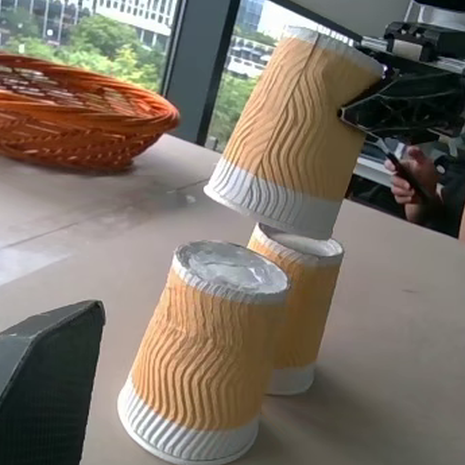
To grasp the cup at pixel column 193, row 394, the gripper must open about 0.060m.
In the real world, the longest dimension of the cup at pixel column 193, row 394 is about 0.103m.
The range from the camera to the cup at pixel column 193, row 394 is 0.231m.
